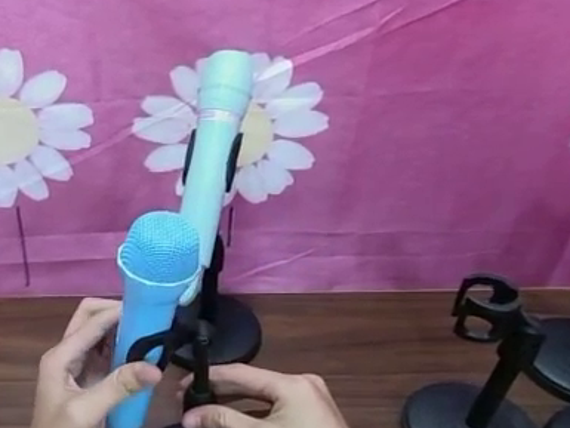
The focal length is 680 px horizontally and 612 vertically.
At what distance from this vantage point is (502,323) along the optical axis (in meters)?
0.56

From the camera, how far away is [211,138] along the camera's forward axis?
562 millimetres

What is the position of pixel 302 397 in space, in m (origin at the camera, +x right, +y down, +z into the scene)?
(0.011, 0.136, 0.477)

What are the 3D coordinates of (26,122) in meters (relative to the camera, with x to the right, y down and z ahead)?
(-0.244, -0.101, 0.629)

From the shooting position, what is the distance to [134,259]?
391mm

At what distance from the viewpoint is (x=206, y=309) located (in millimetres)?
706

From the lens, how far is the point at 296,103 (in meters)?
0.68

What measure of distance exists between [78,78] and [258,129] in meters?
0.18

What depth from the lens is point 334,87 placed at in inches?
26.63

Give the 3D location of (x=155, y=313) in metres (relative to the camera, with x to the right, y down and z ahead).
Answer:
(-0.079, 0.069, 0.425)

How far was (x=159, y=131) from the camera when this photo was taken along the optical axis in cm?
68.0

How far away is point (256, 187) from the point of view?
2.398 ft

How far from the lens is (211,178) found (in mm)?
552

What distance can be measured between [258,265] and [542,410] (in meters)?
0.29

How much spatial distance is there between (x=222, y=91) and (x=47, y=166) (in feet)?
0.71
